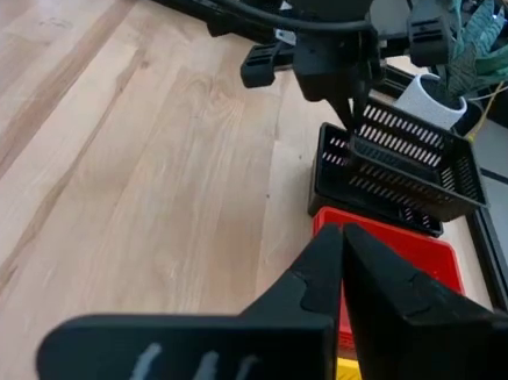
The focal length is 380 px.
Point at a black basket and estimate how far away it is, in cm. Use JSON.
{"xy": [426, 160], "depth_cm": 47.5}
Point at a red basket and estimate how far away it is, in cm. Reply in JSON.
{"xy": [429, 253], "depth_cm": 38.4}
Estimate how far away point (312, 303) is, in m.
0.060
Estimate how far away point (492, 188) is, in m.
2.246
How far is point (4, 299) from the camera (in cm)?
26.4
